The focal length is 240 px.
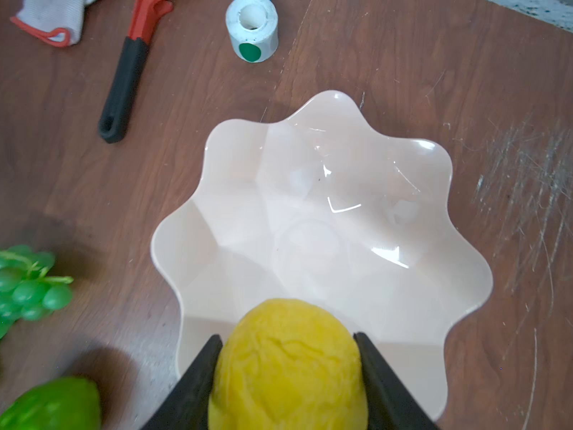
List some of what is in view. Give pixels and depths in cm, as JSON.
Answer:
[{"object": "pale pink fruit bowl", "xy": [322, 224], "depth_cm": 24.5}, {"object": "yellow lemon", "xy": [289, 367], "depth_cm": 7.3}]

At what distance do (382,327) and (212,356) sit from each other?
7.11 inches

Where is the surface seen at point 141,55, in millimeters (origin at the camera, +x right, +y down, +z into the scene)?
(-158, -164, 260)

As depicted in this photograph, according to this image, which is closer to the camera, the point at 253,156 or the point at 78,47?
the point at 253,156

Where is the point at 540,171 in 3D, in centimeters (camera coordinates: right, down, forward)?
(27.3, -4.4, 25.5)

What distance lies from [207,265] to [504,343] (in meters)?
0.30

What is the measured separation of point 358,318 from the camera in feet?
0.74

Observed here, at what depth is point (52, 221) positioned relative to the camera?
0.26 meters

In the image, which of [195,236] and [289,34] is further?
[289,34]

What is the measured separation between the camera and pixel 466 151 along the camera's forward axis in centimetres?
25.8

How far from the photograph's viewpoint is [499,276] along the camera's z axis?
0.805 feet

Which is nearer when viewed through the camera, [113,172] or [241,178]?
[241,178]

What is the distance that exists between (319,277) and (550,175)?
26.9 centimetres

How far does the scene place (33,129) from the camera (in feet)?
0.87

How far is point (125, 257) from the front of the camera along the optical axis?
0.25 m

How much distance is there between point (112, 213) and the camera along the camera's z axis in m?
0.26

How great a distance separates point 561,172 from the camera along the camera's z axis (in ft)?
0.84

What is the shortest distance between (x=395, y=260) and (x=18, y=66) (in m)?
0.46
